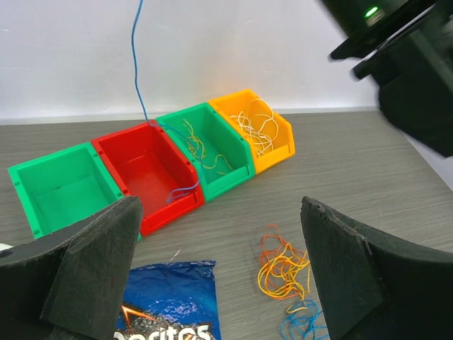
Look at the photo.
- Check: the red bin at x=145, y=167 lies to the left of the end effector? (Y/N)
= Y.
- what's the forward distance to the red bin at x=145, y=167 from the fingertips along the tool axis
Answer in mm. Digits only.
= 272
